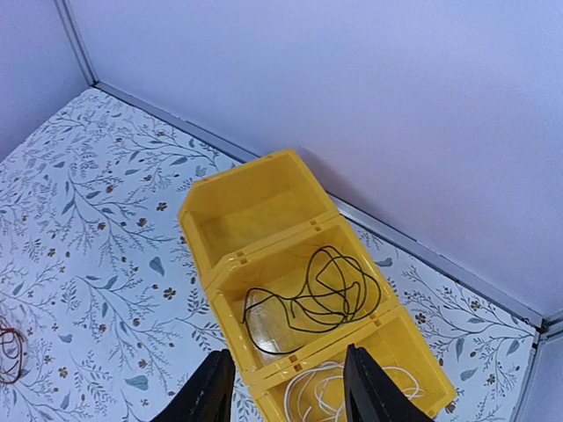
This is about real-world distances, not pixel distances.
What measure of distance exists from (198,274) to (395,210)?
0.281m

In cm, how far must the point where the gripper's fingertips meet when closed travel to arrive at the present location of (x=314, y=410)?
25.9

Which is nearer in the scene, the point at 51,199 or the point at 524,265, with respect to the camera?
the point at 524,265

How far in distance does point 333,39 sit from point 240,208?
260 mm

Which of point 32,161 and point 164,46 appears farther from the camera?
point 32,161

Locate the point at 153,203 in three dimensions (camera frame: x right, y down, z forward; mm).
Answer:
(-203, -9, 442)

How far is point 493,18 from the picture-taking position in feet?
0.552

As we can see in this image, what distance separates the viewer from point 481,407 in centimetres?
26.8

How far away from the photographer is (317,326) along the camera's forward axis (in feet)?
1.110

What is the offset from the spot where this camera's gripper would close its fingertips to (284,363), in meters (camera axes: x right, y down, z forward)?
(0.000, 0.089, 0.157)

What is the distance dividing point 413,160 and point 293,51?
191 mm

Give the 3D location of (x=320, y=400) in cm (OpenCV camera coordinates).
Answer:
(4.3, 21.6, 29.0)

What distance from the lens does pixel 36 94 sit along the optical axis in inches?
22.36

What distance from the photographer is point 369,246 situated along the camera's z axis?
15.82 inches

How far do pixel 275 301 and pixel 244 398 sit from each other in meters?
0.126

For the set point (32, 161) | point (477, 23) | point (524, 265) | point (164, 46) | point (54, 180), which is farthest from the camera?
point (32, 161)

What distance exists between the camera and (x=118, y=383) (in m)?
0.292

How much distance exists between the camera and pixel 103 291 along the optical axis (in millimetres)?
359

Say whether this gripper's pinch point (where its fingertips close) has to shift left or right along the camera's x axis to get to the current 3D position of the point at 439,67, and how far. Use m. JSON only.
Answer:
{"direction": "right", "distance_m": 0.145}

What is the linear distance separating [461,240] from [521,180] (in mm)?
138

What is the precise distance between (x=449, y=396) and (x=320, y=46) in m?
0.387

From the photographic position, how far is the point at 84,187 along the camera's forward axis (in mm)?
461

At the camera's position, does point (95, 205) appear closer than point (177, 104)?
Yes

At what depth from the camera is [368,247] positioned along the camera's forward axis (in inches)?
15.77

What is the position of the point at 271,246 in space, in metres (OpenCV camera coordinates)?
(-0.012, 0.040, 0.317)

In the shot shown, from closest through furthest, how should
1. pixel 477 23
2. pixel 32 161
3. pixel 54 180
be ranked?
pixel 477 23 → pixel 54 180 → pixel 32 161

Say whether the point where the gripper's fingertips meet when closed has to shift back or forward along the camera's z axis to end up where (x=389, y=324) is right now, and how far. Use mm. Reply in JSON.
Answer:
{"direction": "forward", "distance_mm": 196}
